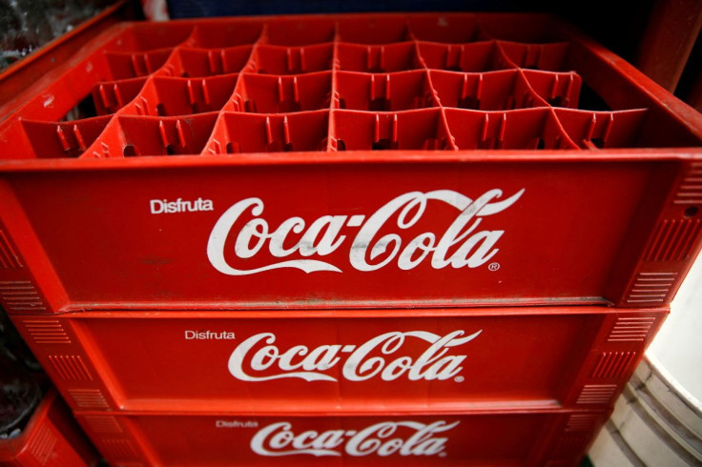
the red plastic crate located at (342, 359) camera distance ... 37.6 cm
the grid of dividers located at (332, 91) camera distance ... 36.5 cm
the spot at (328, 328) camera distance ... 35.7 cm
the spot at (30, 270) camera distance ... 31.8 cm
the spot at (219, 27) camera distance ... 47.6 cm
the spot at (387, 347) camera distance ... 37.0 cm
